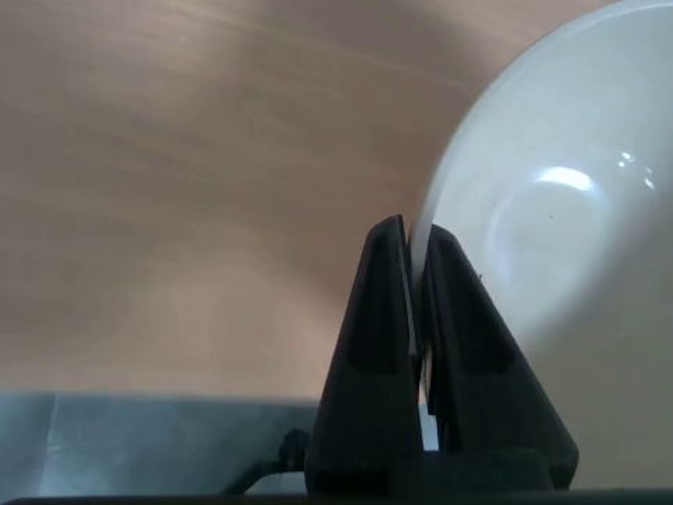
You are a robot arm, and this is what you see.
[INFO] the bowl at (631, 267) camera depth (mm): 157
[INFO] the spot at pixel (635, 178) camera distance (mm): 150
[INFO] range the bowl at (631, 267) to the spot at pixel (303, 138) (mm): 130
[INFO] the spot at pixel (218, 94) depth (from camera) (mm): 166
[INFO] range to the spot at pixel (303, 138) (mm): 172
